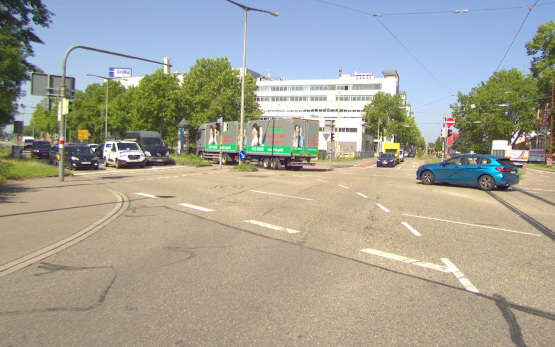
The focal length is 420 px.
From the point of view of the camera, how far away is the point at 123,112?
72.1 meters

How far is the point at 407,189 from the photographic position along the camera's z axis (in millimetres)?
16277

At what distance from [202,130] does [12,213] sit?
109 ft

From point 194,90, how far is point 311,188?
182ft

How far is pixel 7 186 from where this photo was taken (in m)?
13.7

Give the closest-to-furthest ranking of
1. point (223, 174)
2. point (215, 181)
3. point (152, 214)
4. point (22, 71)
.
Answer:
point (152, 214) → point (215, 181) → point (223, 174) → point (22, 71)

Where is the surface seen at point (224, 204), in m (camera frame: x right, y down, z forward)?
(-1.38, 0.76, 10.95)

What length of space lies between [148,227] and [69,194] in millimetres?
5492

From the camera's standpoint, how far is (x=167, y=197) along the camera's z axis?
481 inches

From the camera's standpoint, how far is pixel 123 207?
10155 mm

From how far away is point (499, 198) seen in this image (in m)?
13.9

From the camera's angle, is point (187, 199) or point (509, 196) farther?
point (509, 196)

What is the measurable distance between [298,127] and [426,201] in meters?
17.7

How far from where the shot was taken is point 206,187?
15033 millimetres

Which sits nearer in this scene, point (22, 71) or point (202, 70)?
point (22, 71)

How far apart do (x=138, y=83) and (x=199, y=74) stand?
596 inches

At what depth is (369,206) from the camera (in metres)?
11.2

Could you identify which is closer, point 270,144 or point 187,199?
point 187,199

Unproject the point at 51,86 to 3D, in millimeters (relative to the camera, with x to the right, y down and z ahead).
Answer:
(-8936, -3295, 16656)

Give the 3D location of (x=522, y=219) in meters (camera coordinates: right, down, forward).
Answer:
(5.50, 0.98, 9.58)

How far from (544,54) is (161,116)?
2391 inches

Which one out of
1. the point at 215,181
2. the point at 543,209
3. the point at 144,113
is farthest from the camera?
the point at 144,113

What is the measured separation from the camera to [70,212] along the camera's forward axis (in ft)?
29.6
